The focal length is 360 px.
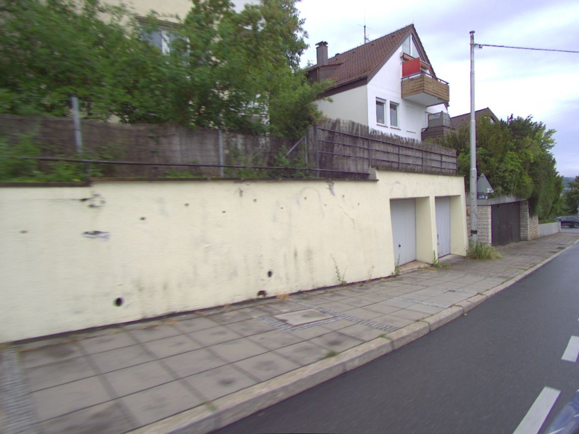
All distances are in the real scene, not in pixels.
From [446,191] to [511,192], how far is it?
8.94 metres

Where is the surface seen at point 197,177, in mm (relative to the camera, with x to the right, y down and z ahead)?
(-1312, -539, 5170)

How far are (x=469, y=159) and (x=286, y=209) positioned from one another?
12643 mm

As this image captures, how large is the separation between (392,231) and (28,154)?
27.7 feet

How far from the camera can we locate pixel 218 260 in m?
5.44

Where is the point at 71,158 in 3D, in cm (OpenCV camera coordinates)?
(-276, -72, 462)

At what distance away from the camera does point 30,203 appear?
4.00m

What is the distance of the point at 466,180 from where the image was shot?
54.4 feet

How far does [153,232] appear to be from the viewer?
15.9 feet

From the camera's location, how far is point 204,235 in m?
5.30

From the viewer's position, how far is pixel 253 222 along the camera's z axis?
589cm

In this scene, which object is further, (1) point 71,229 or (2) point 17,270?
(1) point 71,229

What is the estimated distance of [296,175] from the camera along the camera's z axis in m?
6.97

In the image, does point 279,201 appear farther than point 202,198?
Yes

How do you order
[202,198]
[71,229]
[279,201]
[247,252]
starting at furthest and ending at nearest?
1. [279,201]
2. [247,252]
3. [202,198]
4. [71,229]

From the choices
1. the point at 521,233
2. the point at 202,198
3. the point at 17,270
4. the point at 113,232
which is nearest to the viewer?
the point at 17,270

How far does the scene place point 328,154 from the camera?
307 inches

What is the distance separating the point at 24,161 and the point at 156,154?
5.26 feet

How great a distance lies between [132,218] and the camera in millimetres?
4645

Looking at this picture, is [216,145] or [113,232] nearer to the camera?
[113,232]

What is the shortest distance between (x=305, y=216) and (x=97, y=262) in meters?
3.57

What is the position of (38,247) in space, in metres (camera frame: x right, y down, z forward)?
(-2.74, 0.33, 4.02)

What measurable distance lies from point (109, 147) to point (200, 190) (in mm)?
1296
